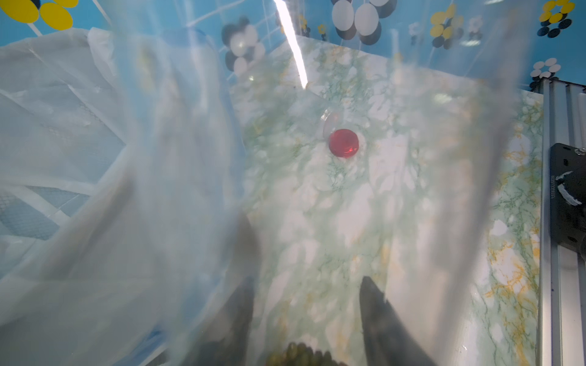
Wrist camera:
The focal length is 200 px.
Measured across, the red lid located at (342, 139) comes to 59 millimetres.
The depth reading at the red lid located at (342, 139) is 431 millimetres.
